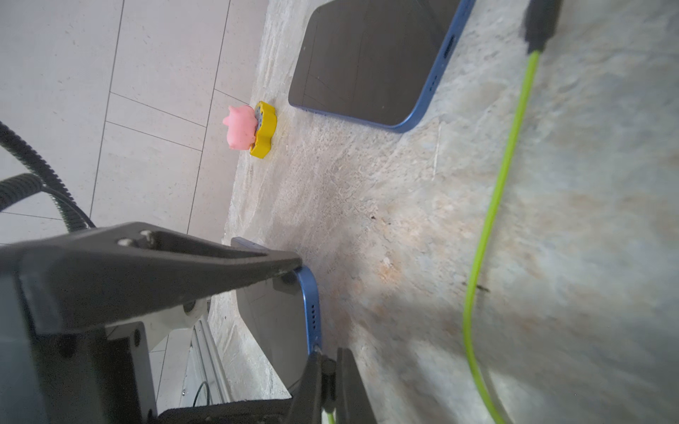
Checking: how far is the surface at (393,158) from my camera right now, in cm? around 12.2 centimeters
Checking: how far is the surface at (104,51) from my camera right now, in cm? around 32.1 centimeters
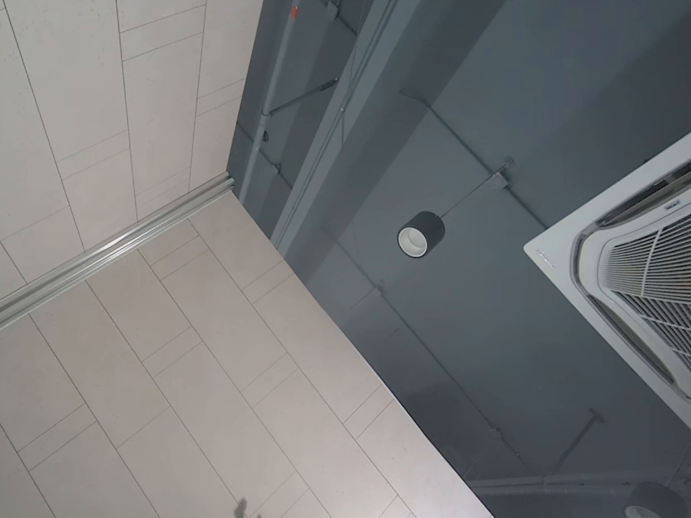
Checking: how far is the surface at (250,324) from my camera right now, in cm? around 81.8 centimeters
Checking: how far is the surface at (184,221) from my camera right now, in cm? around 84.2 centimeters
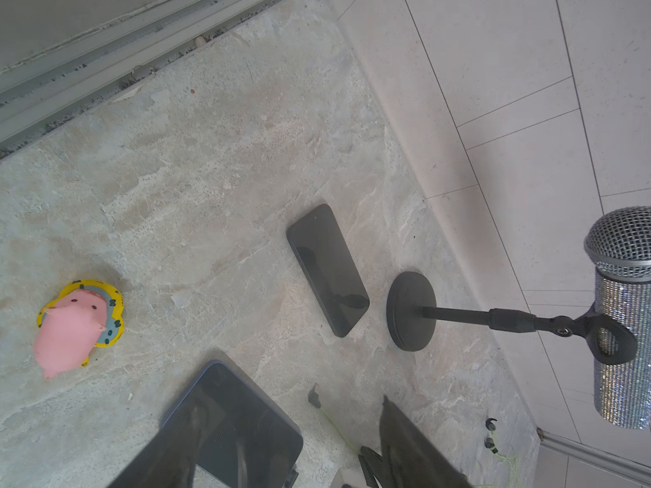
Checking: how far is the surface at (154,163) from my camera right now, in cm? around 21.6 centimeters
Checking: how far is the surface at (13,445) from my camera right now, in cm? around 14.6 centimeters
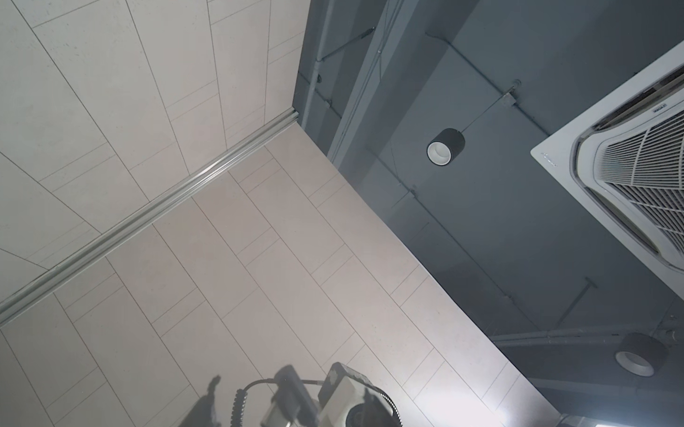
Checking: how far is the surface at (10,78) from my camera right now, in cm? around 33.0 centimeters
Checking: how far is the surface at (295,168) from my camera right now, in cm? around 87.7 centimeters
